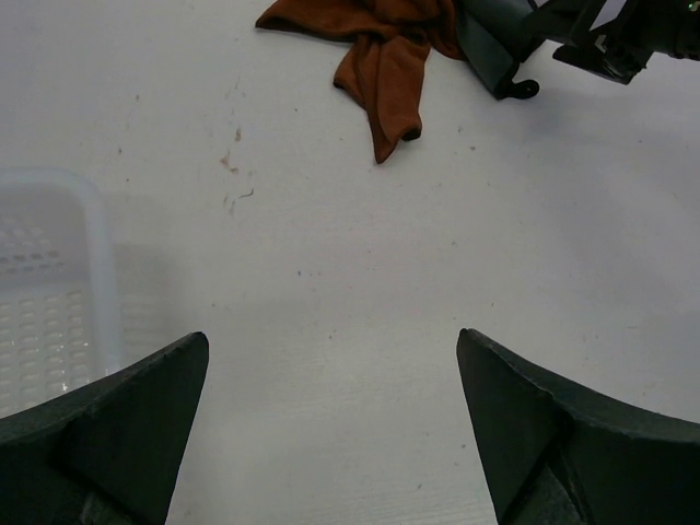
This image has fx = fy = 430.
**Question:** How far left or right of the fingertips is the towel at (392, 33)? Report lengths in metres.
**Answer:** 0.050 meters right.

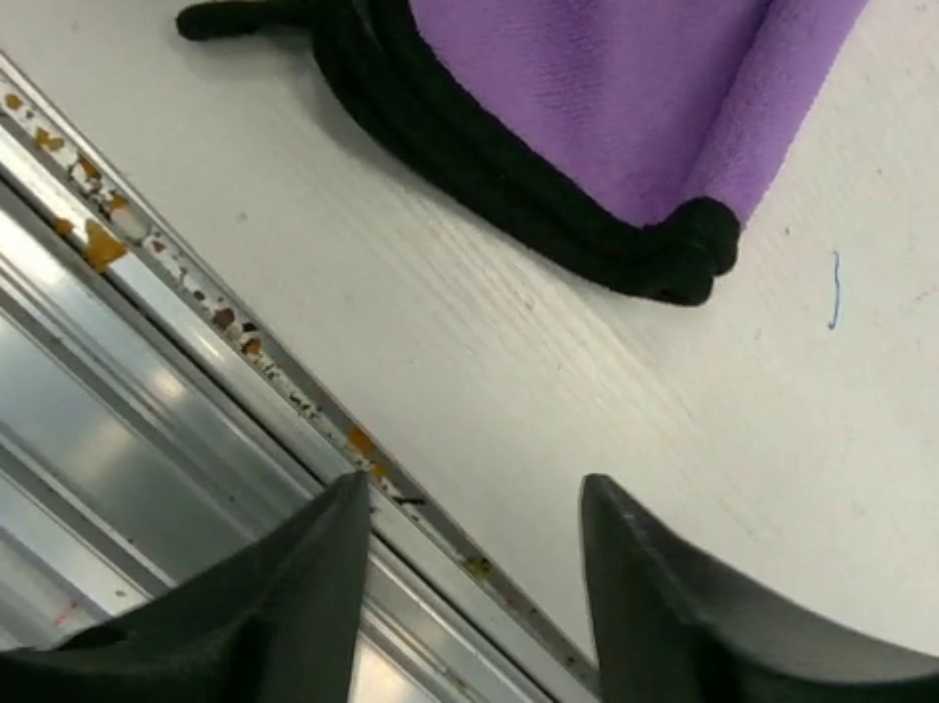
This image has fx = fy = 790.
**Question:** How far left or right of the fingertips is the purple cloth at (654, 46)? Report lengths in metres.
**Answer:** 0.048 meters right.

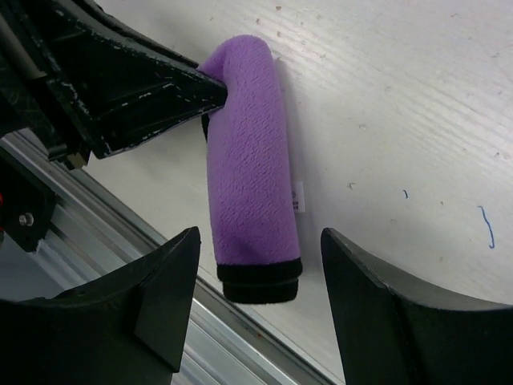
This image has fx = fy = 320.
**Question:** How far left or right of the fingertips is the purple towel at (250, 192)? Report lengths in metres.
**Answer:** 0.005 meters left.

